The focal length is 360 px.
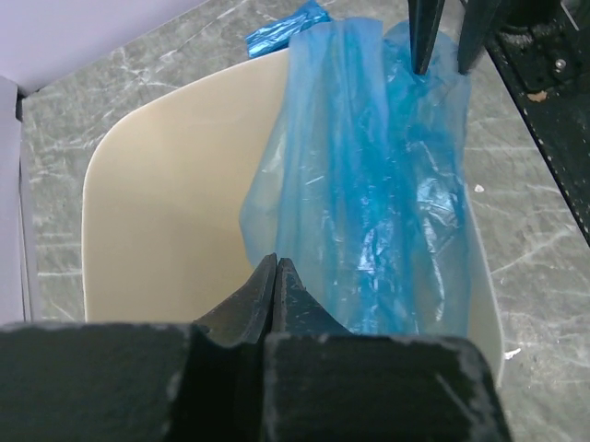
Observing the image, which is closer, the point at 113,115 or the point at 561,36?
the point at 561,36

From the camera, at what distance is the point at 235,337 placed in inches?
2.80

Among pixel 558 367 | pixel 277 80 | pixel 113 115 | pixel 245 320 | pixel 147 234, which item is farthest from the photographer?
pixel 113 115

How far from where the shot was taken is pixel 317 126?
0.17m

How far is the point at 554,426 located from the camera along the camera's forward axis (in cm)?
34.6

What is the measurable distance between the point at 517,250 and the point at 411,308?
0.30 meters

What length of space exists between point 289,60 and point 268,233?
0.09 m

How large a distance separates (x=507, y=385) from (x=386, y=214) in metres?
0.32

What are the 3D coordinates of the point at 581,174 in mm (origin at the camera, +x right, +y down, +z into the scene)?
(304, -52, 377)

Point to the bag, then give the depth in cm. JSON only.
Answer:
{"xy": [369, 184], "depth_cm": 15.8}

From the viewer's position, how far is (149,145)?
0.23m

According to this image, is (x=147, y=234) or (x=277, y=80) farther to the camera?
(x=147, y=234)

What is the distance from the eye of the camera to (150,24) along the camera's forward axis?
1.952 feet

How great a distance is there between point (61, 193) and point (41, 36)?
0.26m

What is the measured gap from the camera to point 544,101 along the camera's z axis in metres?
0.40

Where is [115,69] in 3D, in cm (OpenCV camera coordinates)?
(-29.5, -25.5, 59.1)

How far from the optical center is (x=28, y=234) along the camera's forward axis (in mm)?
581

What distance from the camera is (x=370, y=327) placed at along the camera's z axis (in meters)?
0.15

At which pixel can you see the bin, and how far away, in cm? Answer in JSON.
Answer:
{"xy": [166, 203], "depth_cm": 24.4}
